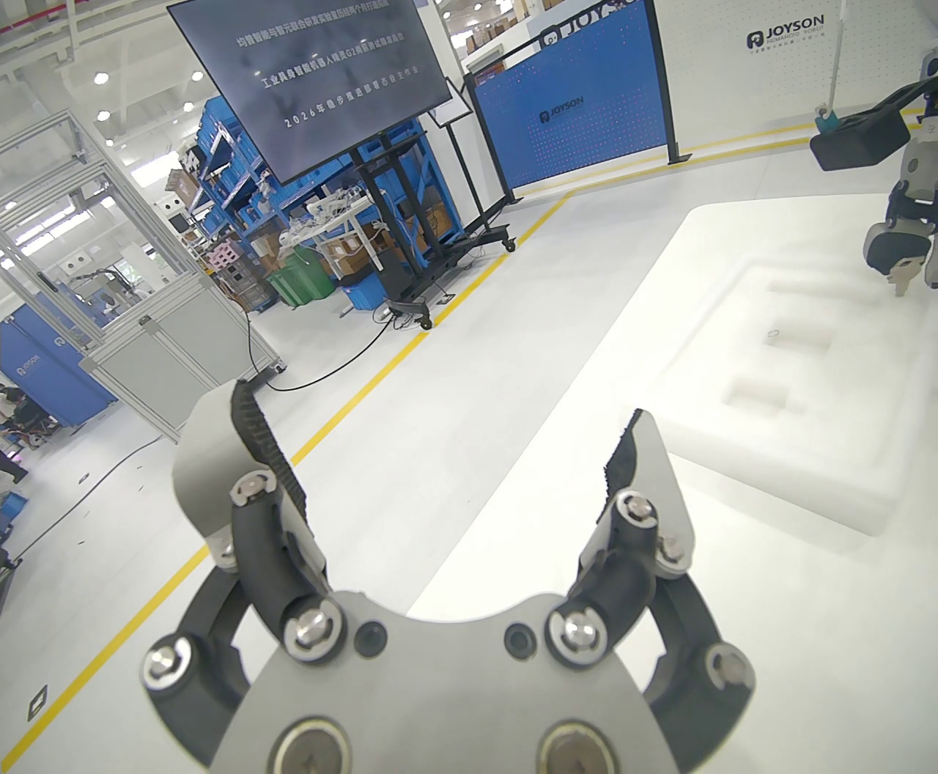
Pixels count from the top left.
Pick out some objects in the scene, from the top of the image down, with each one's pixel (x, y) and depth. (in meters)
large black display screen: [308, 81], 1.697 m
blue partition panel: [592, 95], 2.554 m
black sign stand: [466, 95], 3.082 m
blue storage rack: [233, 168], 3.803 m
cardboard box: [179, 182], 4.385 m
cardboard box: [268, 244], 4.481 m
cardboard box: [349, 245], 2.785 m
cardboard box: [348, 265], 2.950 m
green plastic bin: [302, 280], 4.148 m
blue plastic bin: [369, 293], 2.914 m
metal frame enclosure: [185, 339], 2.351 m

